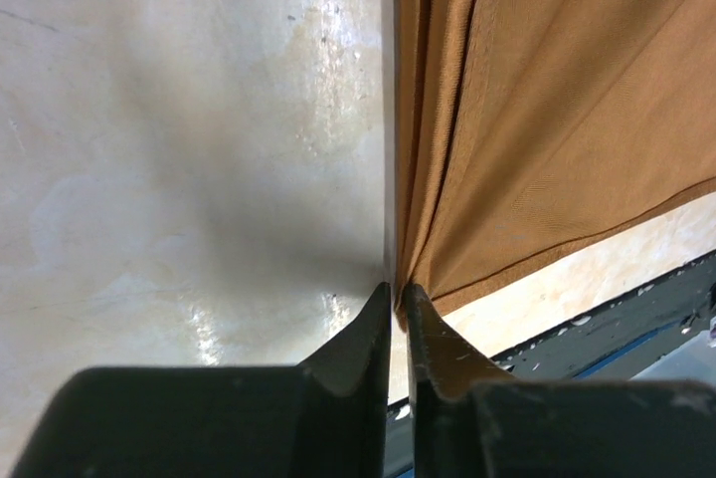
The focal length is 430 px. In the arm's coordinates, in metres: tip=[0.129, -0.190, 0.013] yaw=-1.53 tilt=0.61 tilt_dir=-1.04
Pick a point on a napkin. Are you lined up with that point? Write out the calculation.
Napkin: pixel (587, 129)
Where the gripper would land if lowered straight down: (392, 287)
Error right in the image ≈ 0.081 m
Error up in the image ≈ 0.044 m
Image right, in the arm's axes = (cos(yaw), sin(yaw)) = (cos(-1.53), sin(-1.53)) = (0.041, -0.999)
Image up, in the arm's axes = (-sin(yaw), cos(yaw)) = (0.999, 0.041)
Move = error right × image right + error up × image up = 0.081 × (0.041, -0.999) + 0.044 × (0.999, 0.041) = (0.047, -0.079) m
Goal = tip + move = (0.129, -0.190) + (0.047, -0.079) = (0.176, -0.269) m
Distance to move = √(0.047² + (-0.079)²) = 0.092 m
Lined up (within 0.02 m)? 0.092 ≥ 0.02, so no
